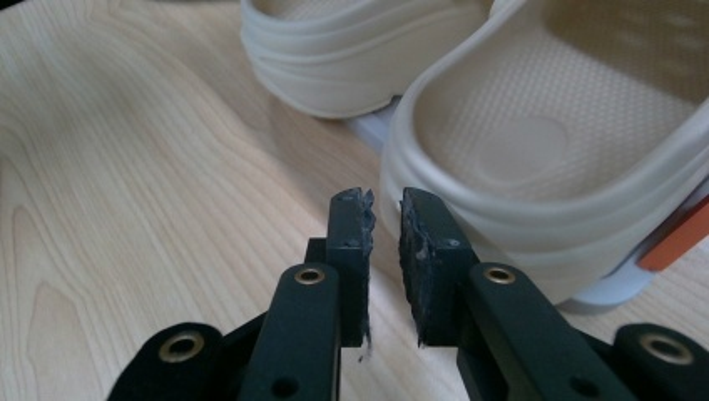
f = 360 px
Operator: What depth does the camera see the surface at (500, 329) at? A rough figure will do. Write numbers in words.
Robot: fifty-six millimetres
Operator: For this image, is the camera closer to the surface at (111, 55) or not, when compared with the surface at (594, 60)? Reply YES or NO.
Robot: NO
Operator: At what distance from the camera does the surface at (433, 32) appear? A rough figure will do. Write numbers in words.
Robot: one hundred seventy millimetres
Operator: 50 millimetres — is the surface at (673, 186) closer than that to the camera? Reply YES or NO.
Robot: NO
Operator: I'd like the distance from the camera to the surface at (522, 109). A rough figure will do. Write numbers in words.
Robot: one hundred thirty-eight millimetres
